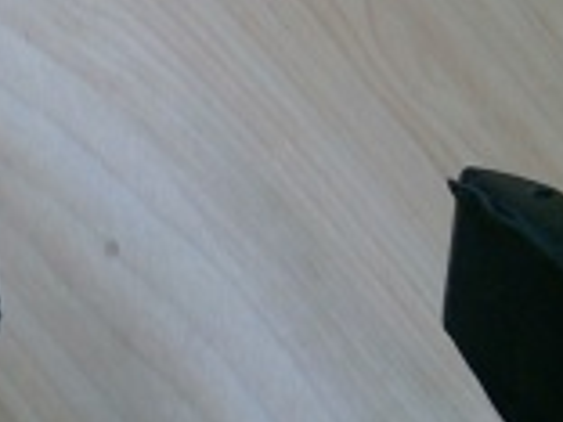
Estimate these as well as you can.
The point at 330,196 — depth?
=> 8.8 inches
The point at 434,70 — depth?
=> 10.1 inches
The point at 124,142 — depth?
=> 8.1 inches
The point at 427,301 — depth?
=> 8.9 inches
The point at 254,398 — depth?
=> 7.7 inches
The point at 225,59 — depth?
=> 8.9 inches
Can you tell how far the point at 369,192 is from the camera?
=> 9.1 inches
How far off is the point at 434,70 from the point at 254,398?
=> 4.8 inches
